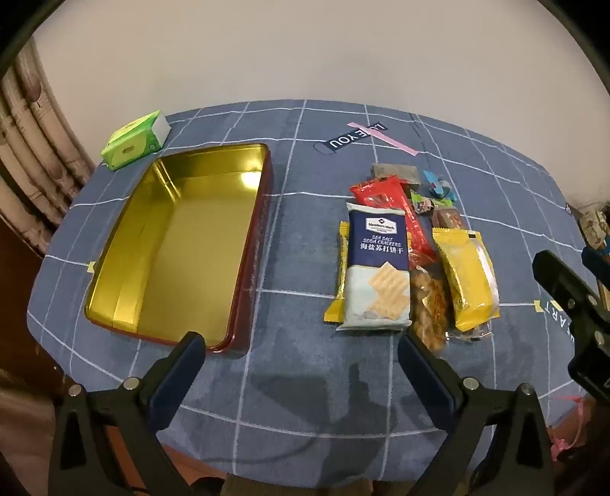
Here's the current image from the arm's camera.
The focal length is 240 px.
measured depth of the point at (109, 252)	19.9 cm
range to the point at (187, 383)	7.8 cm
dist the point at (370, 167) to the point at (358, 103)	23.6 cm
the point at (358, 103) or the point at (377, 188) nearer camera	the point at (377, 188)
